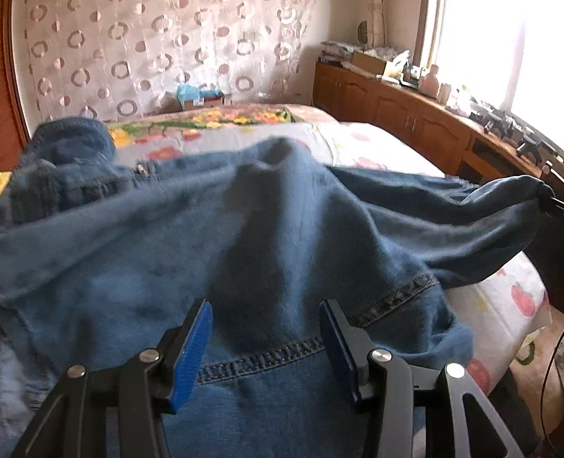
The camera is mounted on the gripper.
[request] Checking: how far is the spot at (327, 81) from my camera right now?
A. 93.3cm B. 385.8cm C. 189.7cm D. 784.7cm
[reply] C
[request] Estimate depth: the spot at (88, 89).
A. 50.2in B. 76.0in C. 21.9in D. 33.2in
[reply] A
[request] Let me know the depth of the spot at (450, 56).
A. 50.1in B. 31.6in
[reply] A
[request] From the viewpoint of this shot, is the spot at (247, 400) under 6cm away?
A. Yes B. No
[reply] B
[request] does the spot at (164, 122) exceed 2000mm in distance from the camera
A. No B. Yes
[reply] A
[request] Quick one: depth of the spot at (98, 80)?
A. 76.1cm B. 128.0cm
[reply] B
